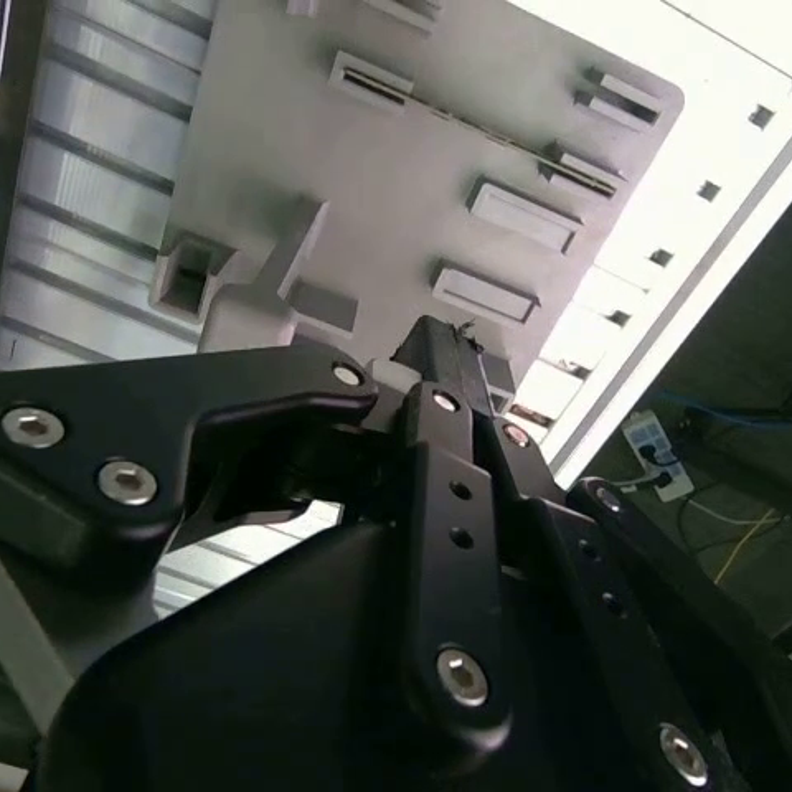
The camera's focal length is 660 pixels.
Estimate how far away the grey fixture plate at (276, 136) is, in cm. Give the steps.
Actual size ≈ 21.6 cm
Edges: (205, 66), (593, 260)
Apparent size = √((593 − 205)² + (260 − 66)²) = 434 px
Distance from the camera = focal length × actual size ÷ apparent size = 660 × 21.6 ÷ 434 = 32.8 cm
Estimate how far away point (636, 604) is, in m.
0.087
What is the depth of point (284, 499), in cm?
10.8
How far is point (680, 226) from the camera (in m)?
0.345
